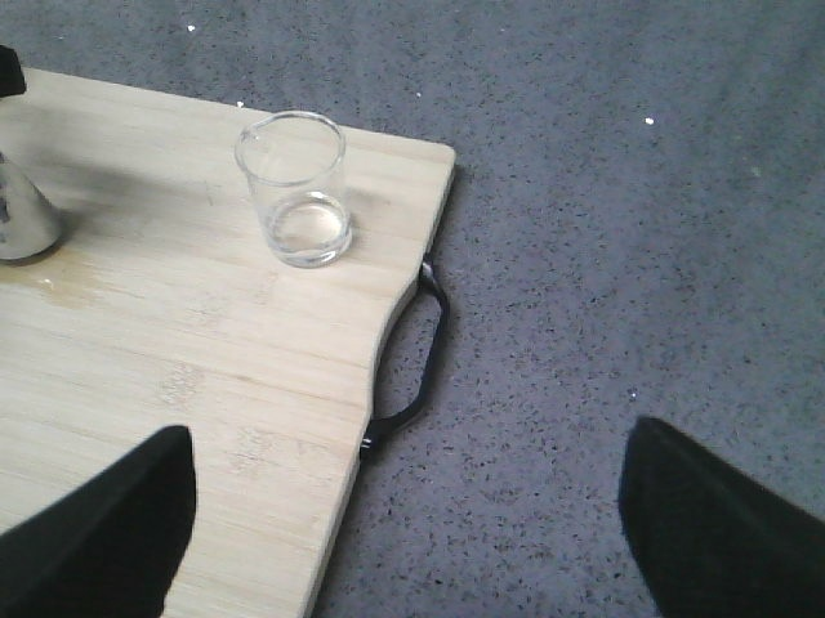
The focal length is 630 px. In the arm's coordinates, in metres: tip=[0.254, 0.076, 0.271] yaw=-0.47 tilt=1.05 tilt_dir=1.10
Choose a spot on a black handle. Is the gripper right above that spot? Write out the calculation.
Black handle: at (382, 428)
Where the gripper would land: below the picture
Gap right in the picture ≈ -0.017 m
Gap up in the picture ≈ 0.079 m
Picture right, in the arm's axes = (cos(yaw), sin(yaw)) = (cos(-0.47), sin(-0.47)) = (0.892, -0.453)
Picture up, in the arm's axes = (-sin(yaw), cos(yaw)) = (0.453, 0.892)
Move = gap right · picture right + gap up · picture up = -0.017 · (0.892, -0.453) + 0.079 · (0.453, 0.892) = (0.021, 0.078) m
Target = tip + move = (0.254, 0.076) + (0.021, 0.078) = (0.275, 0.154) m
Distance to move = √(0.021² + 0.078²) = 0.081 m
Lined up (within 0.02 m)? 0.081 ≥ 0.02, so no
